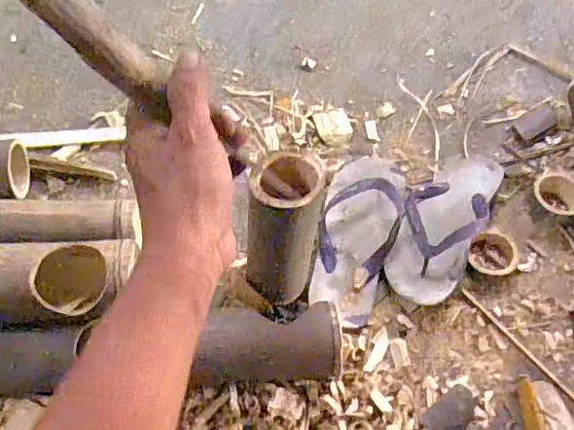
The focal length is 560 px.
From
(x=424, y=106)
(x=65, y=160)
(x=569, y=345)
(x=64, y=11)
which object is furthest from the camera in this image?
(x=424, y=106)

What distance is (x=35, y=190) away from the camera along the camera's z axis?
0.745 metres

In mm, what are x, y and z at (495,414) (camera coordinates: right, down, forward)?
(229, 220, 614)

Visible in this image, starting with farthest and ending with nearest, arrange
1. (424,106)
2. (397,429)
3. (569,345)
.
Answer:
1. (424,106)
2. (569,345)
3. (397,429)

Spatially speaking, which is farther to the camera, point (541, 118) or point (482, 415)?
point (541, 118)

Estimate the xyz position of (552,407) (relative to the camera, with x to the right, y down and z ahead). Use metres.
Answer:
(0.290, 0.211, 0.612)

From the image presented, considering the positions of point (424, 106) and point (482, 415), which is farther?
point (424, 106)

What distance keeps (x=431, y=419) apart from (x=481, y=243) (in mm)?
246

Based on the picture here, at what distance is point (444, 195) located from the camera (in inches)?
30.01

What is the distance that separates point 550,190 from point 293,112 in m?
0.375

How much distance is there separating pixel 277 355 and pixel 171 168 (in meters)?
0.350

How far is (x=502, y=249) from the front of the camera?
712mm

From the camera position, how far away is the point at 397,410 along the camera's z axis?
0.606 meters

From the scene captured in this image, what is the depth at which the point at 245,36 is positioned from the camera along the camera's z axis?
0.937m

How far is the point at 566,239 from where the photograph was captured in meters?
0.733

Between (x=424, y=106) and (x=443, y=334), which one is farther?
(x=424, y=106)

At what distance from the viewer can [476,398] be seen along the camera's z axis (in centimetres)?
62.2

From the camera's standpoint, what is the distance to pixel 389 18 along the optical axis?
3.139 ft

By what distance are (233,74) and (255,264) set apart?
1.210ft

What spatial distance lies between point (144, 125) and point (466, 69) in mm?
692

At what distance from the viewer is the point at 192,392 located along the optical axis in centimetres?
60.1

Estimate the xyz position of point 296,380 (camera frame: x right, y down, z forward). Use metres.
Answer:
(0.010, 0.181, 0.608)

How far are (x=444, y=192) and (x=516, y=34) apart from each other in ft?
1.210
